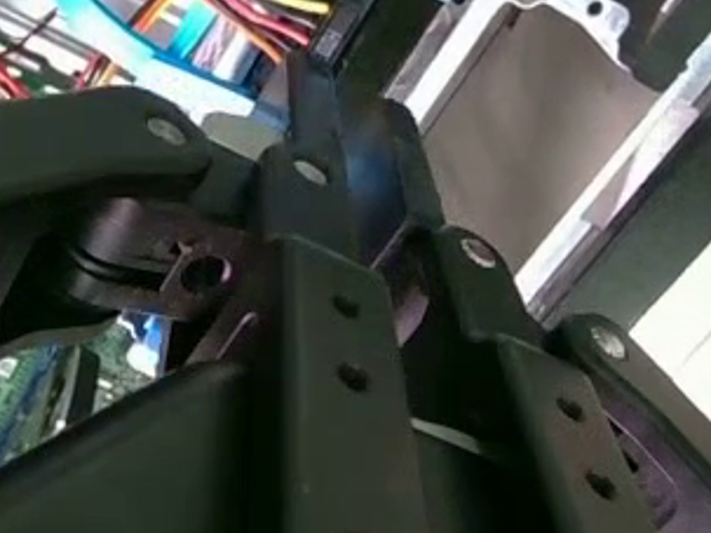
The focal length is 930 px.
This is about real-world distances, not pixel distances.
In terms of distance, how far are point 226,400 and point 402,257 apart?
53 mm

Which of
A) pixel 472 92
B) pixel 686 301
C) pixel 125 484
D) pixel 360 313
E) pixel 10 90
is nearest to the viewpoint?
pixel 125 484

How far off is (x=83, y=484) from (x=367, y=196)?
8.0cm

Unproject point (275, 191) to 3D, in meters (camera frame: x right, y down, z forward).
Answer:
(-0.010, -0.009, 0.115)

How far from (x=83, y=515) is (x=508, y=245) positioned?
21.2 cm

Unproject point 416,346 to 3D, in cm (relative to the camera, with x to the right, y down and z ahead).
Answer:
(0.7, 1.0, 12.0)

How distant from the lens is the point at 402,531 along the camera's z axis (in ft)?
0.234

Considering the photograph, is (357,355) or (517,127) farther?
(517,127)

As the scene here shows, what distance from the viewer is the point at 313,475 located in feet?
0.234

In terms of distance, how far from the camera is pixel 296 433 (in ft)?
0.245

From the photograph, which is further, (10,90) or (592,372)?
(10,90)

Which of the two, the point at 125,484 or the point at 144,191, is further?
the point at 144,191

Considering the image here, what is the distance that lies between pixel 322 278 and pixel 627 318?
129 mm

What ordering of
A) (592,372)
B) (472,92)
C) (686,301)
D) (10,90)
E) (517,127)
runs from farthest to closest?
(686,301), (472,92), (517,127), (10,90), (592,372)

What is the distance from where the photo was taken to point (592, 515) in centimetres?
8.4

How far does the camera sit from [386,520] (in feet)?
0.235

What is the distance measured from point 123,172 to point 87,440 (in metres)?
0.037

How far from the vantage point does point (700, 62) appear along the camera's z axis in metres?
0.184

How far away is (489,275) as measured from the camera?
125 mm

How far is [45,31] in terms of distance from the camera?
335 mm

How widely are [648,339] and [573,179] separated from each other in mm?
210

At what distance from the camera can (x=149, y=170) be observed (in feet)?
0.339

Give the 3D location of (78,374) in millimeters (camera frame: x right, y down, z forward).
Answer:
(-107, 42, 356)
